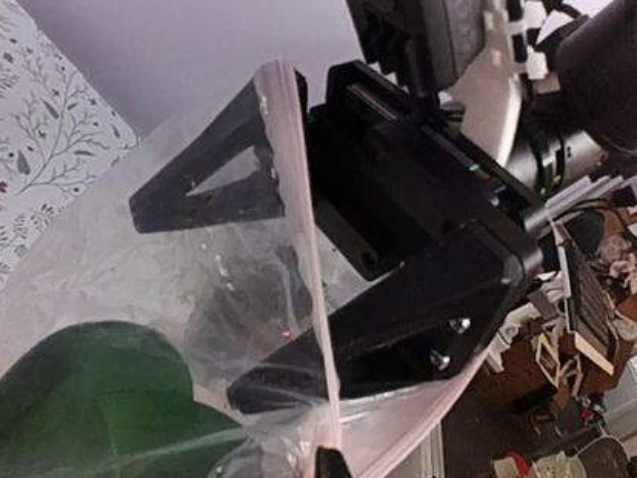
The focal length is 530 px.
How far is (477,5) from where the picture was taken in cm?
12.1

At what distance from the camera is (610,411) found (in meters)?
4.236

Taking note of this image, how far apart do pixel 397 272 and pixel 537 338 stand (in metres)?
3.893

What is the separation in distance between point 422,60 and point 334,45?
0.574 metres

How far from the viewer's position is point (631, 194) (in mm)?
718

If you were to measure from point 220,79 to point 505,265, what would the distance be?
0.641 m

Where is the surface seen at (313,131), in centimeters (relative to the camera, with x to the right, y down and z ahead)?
(-0.2, -4.2, 20.3)

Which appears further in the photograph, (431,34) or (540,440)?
(540,440)

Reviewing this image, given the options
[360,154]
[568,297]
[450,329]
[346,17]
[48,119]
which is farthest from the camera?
[568,297]

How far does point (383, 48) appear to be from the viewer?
138 millimetres

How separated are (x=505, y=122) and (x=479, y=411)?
376.7cm

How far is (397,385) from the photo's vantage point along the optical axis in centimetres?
16.1

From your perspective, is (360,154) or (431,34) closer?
(431,34)

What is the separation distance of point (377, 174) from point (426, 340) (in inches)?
2.20

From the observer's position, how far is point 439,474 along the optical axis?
87.6 cm

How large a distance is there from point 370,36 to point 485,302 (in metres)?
0.081

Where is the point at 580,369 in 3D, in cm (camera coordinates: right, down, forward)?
(228.5, 115.7, 411.1)

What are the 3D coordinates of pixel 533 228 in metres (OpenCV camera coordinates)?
(0.063, -0.003, 0.145)

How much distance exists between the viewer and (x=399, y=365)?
165mm

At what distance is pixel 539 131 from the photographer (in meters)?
0.187

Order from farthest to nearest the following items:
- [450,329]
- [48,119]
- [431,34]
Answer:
[48,119], [450,329], [431,34]

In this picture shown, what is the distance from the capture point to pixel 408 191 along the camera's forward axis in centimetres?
16.2

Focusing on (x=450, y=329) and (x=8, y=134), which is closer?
(x=450, y=329)
